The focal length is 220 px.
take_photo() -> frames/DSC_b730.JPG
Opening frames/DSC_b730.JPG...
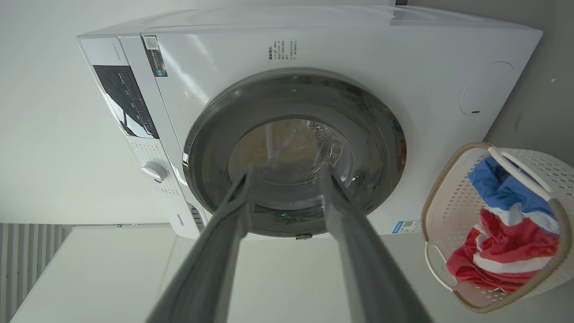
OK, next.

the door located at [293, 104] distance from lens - 39.5 centimetres
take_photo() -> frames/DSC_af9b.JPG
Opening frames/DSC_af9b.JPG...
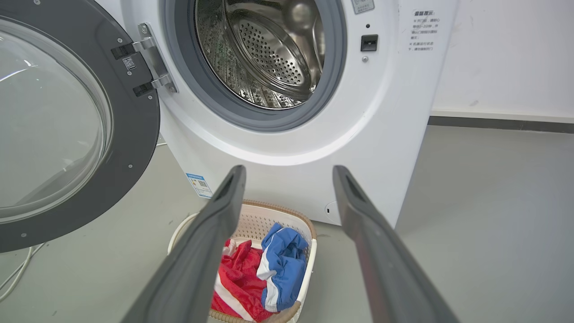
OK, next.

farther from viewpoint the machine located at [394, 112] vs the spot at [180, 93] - the spot at [180, 93]
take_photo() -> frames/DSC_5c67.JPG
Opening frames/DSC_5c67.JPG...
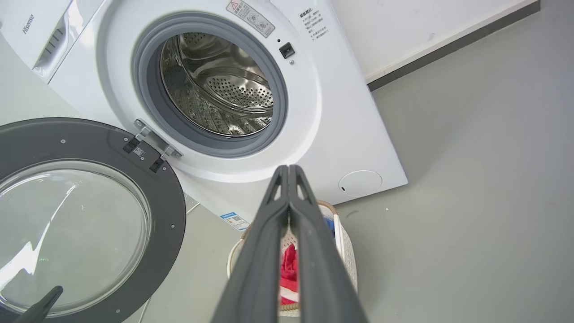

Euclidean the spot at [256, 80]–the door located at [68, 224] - 68.4 centimetres
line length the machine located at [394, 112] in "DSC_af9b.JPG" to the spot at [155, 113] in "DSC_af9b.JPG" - 46.9 centimetres
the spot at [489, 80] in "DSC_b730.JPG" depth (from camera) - 41.9 centimetres
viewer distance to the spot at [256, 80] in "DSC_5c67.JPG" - 84.3 centimetres
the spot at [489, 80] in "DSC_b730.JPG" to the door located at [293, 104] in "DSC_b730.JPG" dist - 39.1 centimetres
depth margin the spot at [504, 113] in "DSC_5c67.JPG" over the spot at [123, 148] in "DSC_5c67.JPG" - 7.8 centimetres
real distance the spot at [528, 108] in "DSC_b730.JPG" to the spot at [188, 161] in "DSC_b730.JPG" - 70.7 centimetres
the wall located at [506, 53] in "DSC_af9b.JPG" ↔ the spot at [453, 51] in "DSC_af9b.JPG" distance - 16.5 centimetres
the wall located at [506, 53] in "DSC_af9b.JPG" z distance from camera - 70.1 centimetres
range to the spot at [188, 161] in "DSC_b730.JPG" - 45.2 centimetres
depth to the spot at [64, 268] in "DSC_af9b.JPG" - 66.8 centimetres
